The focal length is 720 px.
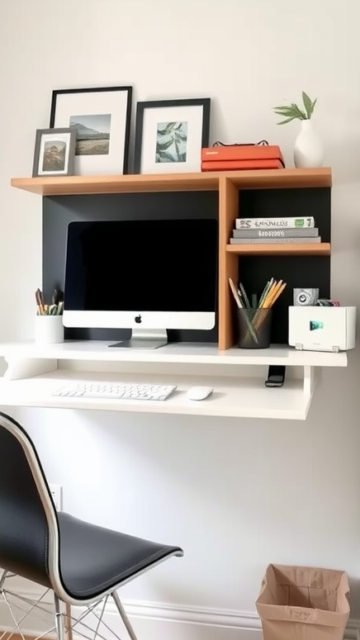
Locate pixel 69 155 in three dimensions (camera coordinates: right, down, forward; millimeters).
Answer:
(-353, -526, 2322)

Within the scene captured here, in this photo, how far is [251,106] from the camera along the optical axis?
2266 mm

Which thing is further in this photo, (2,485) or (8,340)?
(8,340)

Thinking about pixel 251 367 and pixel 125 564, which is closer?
pixel 125 564

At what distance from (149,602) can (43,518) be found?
0.94m

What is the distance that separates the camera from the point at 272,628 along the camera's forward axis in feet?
6.39

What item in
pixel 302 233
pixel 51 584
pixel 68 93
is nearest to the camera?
pixel 51 584

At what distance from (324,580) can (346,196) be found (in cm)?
117

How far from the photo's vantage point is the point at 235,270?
7.21 ft

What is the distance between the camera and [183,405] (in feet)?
5.89

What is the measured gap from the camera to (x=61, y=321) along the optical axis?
2.31 metres

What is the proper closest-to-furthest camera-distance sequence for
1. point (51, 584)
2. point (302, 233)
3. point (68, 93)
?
point (51, 584) → point (302, 233) → point (68, 93)

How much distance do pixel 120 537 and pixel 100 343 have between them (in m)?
0.65

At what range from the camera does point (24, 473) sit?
5.13ft

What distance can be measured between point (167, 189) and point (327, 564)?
127cm

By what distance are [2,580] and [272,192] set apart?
4.50ft

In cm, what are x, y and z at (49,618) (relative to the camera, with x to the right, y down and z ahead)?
(-44, 102, 243)

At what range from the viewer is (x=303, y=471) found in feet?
7.38

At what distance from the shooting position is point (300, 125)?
223 cm

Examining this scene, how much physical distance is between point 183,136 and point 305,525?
4.18ft

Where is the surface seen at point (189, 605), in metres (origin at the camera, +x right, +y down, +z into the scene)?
(0.03, 0.93, 2.32)

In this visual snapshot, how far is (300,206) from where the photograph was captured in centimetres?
223

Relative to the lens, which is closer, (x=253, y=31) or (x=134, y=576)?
(x=134, y=576)
